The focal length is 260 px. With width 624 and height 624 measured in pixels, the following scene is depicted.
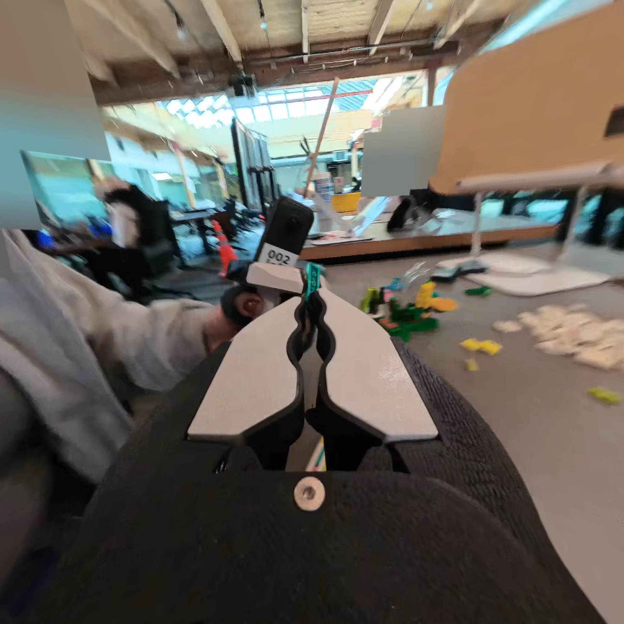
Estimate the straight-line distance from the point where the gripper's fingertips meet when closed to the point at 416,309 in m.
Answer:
0.23

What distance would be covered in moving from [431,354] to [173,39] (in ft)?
21.45

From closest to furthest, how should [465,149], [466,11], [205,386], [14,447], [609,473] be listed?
[205,386]
[609,473]
[14,447]
[465,149]
[466,11]

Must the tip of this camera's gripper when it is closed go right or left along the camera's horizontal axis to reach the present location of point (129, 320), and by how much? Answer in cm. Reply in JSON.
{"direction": "left", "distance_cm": 20.9}

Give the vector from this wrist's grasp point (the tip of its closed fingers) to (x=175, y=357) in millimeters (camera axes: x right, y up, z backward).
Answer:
(-142, -55, -128)

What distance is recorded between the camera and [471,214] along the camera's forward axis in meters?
0.96

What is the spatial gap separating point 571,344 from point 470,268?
0.26 m

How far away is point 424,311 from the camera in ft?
1.12

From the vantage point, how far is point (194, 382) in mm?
78

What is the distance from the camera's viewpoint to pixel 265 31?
170.09 inches

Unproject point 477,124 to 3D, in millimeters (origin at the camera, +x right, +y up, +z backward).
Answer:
(299, 338, -473)

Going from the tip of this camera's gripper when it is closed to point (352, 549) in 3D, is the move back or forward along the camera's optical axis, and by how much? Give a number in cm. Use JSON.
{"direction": "back", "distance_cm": 10.2}

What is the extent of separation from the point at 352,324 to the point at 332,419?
4.2 centimetres

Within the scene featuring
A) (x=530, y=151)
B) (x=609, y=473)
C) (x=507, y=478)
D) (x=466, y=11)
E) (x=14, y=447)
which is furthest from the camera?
(x=466, y=11)

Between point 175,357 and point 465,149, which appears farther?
point 465,149

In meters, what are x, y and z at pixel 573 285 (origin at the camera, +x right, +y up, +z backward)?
(0.410, 0.042, -0.411)

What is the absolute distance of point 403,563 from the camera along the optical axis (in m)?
0.04

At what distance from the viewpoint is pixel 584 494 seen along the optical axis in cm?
15.2

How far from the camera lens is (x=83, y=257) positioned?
8.304ft

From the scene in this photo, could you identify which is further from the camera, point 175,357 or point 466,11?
point 466,11

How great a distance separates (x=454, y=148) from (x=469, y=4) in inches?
223.47

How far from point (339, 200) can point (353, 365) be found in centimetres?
173.3

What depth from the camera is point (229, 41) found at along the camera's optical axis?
4152 mm

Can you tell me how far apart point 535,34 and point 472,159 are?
17.7 centimetres

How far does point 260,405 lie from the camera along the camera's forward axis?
0.07m

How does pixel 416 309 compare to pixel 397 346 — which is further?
pixel 416 309

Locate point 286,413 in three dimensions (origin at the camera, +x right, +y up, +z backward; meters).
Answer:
(-0.007, -0.027, -0.069)
